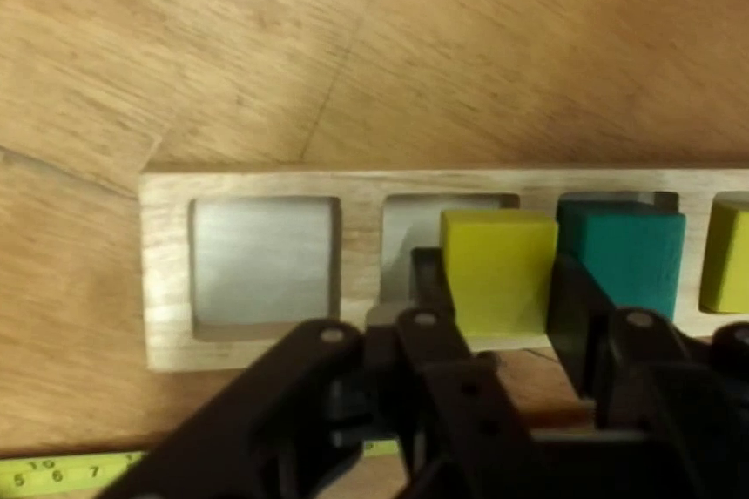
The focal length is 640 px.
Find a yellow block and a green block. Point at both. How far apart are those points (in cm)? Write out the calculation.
Yellow block: at (499, 275), depth ~ 16.2 cm
Green block: at (637, 253), depth ~ 17.2 cm
Offset across the image ~ 3.9 cm
Depth offset = 17.2 - 16.2 = 1.0 cm
Total distance = sqrt(offset across the image**2 + depth offset**2) = sqrt(3.9**2 + 1.0**2) = 4.0 cm
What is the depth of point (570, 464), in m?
0.090
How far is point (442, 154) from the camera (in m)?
0.183
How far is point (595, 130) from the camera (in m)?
0.190
